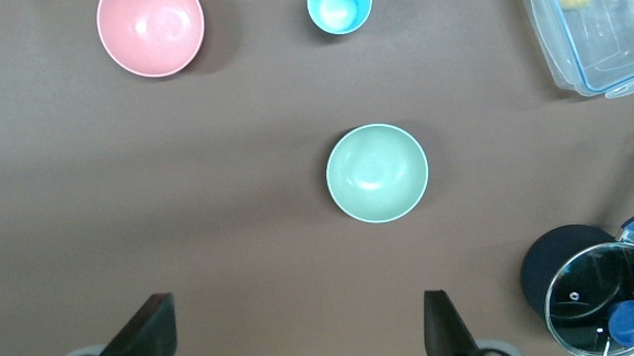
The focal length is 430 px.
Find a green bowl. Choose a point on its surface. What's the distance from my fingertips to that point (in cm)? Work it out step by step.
Where the fingertips would meet: at (301, 297), depth ~ 16.4 cm
Green bowl: at (378, 165), depth ~ 61.1 cm
Ahead = object depth - fingertip depth = 61.1 - 16.4 = 44.7 cm
Right of the fingertips ~ 8.2 cm
Down from the fingertips ~ -2.7 cm
Straight-line distance = sqrt(ahead**2 + right**2 + down**2) = sqrt(44.7**2 + 8.2**2 + (-2.7)**2) = 45.5 cm
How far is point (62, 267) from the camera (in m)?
0.64
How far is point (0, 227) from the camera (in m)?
0.63
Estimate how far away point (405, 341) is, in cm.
65.8
